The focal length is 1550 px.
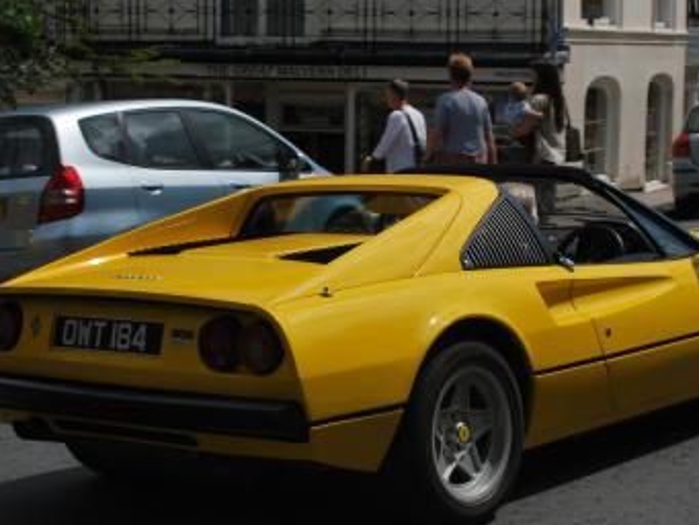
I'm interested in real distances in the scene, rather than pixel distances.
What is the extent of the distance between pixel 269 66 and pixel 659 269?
17.7 m

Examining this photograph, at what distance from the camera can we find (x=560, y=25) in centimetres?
2265

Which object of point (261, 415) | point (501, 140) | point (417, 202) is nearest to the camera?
point (261, 415)

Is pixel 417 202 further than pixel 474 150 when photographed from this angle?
No

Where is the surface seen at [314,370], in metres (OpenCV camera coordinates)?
(-0.11, 0.34, 4.93)

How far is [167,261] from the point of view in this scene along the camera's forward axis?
19.5 feet

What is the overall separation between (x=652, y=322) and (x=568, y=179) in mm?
737

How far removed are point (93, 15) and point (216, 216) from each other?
61.9 ft

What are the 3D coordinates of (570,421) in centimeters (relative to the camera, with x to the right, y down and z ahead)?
(85, 61, 594)

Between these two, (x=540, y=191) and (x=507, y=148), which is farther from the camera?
(x=507, y=148)

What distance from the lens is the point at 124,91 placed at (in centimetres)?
2542

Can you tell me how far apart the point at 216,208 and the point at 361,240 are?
0.99 m

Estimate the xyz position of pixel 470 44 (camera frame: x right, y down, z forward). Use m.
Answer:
(1.81, -3.27, 23.26)

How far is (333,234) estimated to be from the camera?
21.1 feet

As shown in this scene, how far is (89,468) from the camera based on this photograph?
20.9 ft

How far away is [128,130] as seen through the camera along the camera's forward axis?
10.7 m

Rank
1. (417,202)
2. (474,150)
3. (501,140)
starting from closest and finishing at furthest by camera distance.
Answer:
1. (417,202)
2. (474,150)
3. (501,140)

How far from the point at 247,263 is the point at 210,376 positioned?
827mm

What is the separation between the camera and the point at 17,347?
557cm

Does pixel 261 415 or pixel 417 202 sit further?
pixel 417 202

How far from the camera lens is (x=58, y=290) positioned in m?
5.51

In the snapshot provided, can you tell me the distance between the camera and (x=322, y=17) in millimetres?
24158

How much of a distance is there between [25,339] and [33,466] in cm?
124
